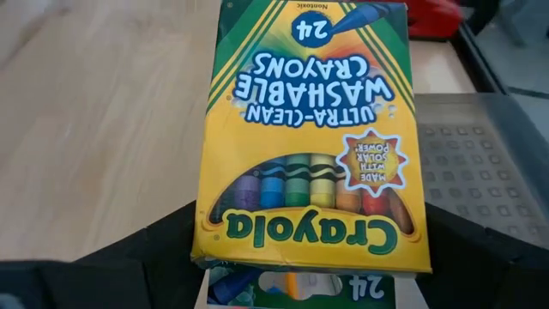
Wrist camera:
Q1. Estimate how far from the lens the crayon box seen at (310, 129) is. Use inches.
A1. about 3.4 inches

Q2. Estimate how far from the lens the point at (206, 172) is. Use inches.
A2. about 3.3 inches

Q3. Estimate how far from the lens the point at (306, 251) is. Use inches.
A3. about 3.0 inches

